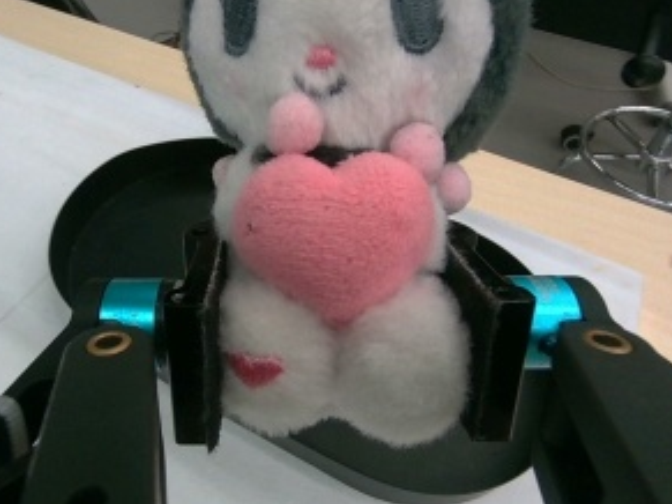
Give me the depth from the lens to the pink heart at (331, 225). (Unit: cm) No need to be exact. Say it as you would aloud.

Seven centimetres

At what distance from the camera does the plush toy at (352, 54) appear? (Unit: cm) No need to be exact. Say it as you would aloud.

Eight centimetres

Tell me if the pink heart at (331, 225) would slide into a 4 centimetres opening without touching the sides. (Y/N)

Y

